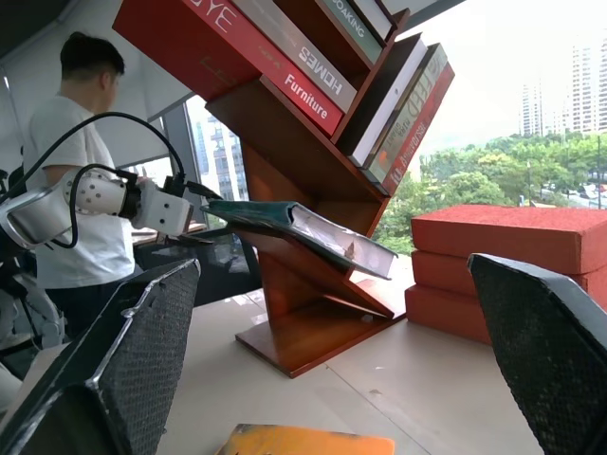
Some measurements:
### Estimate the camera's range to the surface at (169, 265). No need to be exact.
around 9 cm

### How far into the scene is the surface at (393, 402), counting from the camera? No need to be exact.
around 36 cm

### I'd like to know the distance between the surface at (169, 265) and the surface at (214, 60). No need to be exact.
around 36 cm

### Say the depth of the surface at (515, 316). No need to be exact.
around 8 cm

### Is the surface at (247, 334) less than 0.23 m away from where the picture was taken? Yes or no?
no

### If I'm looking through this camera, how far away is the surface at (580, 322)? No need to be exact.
around 6 cm

